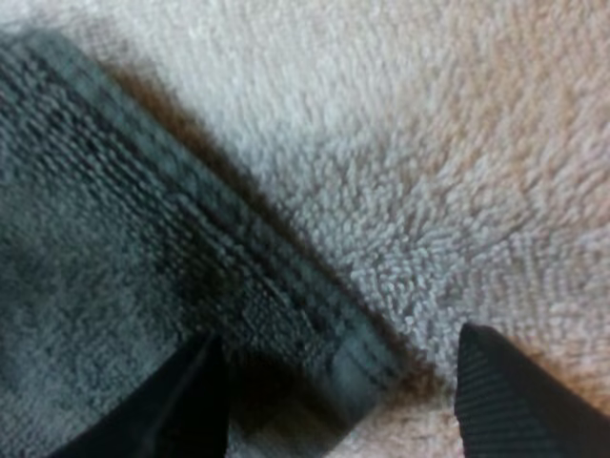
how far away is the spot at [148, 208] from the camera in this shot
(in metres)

around 0.136m

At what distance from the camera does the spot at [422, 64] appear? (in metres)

around 0.124m

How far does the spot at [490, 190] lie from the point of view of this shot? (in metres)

around 0.125m

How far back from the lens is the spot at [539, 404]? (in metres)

around 0.085m

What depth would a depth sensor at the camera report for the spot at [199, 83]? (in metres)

around 0.131m

